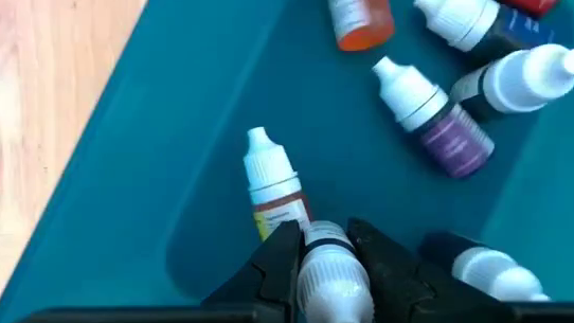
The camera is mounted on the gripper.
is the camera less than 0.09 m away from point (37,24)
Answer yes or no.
No.
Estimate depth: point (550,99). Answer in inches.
Close to 4.3 in.
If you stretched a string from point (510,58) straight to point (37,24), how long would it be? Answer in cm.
Somewhere around 16.8 cm.
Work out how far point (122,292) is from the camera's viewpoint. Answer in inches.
5.5 in from the camera.
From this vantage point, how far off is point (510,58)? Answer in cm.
About 11.5 cm.
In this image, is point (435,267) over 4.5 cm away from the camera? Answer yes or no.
Yes.
